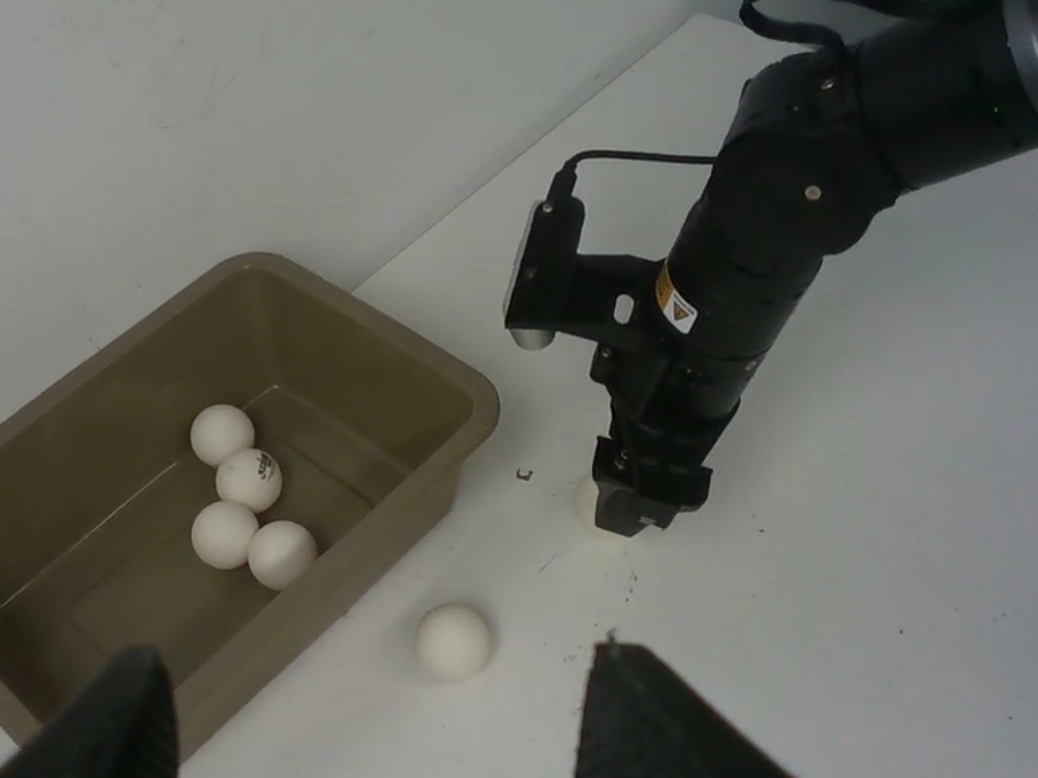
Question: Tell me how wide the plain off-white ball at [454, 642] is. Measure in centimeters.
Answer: 3.8 centimeters.

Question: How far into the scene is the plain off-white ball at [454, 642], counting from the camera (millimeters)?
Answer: 625 millimeters.

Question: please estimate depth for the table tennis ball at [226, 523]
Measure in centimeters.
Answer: 69.5 centimeters.

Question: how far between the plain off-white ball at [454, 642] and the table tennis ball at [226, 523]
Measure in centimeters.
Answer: 15.3 centimeters.

